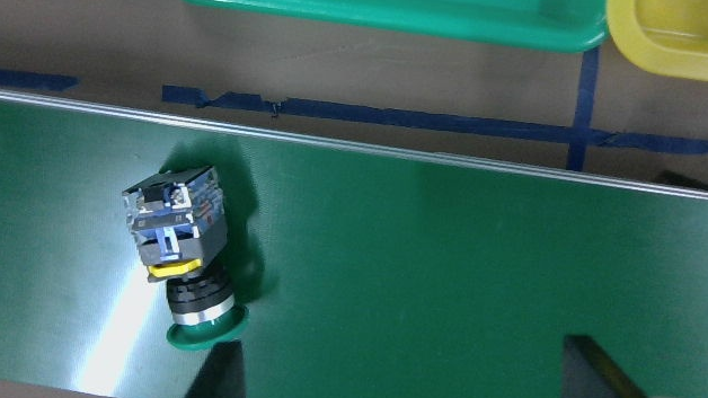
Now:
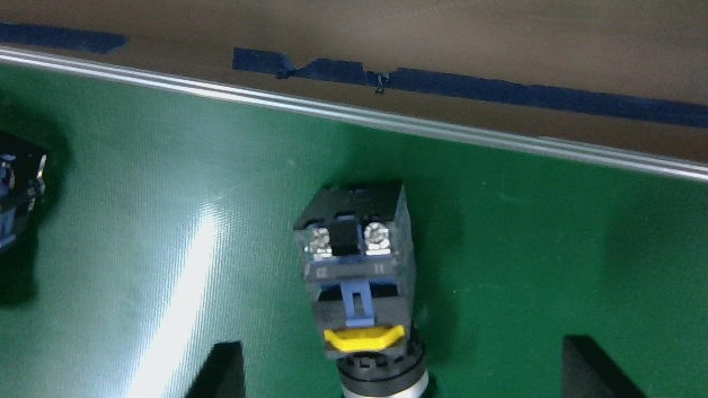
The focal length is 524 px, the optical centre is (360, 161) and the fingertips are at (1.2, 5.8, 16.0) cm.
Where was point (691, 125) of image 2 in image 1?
[502, 135]
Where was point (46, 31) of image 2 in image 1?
[14, 74]
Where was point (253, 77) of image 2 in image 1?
[177, 107]
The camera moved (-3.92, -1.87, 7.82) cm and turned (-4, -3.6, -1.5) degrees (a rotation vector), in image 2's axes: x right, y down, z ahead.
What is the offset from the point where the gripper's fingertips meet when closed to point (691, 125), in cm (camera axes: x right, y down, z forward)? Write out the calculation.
In image 1: (502, 135)
Lens distortion: small
With the camera's turn undone = (502, 135) rotated by (4, 3.6, 1.5) degrees = (540, 102)
Parallax in x = 540 - 691 = -151 px
Pixels from centre = 540 - 360 = 180 px
Depth = (focal length * move right - pixels from centre * move ahead) / parallax = (524 * (-3.92) - 180 * 7.82) / (-151) = (-2054.08 - 1407.6) / (-151) = -3461.68 / (-151) = 22.9 cm
Right of the camera = (x - centre x) * depth / focal length = (691 - 360) * 22.9 / 524 = 14.5 cm
Down from the camera = (y - centre y) * depth / focal length = (125 - 161) * 22.9 / 524 = -1.6 cm
From the fingertips = (right, down, depth) - fingertips = (14.5, -1.6, 22.9) - (1.2, 5.8, 16.0) = (13.3, -7.4, 6.9) cm
Between the fingers? no
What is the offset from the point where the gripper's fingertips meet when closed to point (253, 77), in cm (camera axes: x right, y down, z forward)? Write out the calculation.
In image 1: (177, 107)
Lens distortion: small
With the camera's turn undone = (177, 107) rotated by (4, 3.6, 1.5) degrees = (214, 67)
Parallax in x = 214 - 253 = -39 px
Pixels from centre = 214 - 360 = -146 px
Depth = (focal length * move right - pixels from centre * move ahead) / parallax = (524 * (-3.92) - (-146) * 7.82) / (-39) = (-2054.08 - (-1141.72)) / (-39) = -912.36 / (-39) = 23.4 cm
Right of the camera = (x - centre x) * depth / focal length = (253 - 360) * 23.4 / 524 = -4.8 cm
Down from the camera = (y - centre y) * depth / focal length = (77 - 161) * 23.4 / 524 = -3.8 cm
From the fingertips = (right, down, depth) - fingertips = (-4.8, -3.8, 23.4) - (1.2, 5.8, 16.0) = (-6.0, -9.6, 7.4) cm
Between the fingers? no
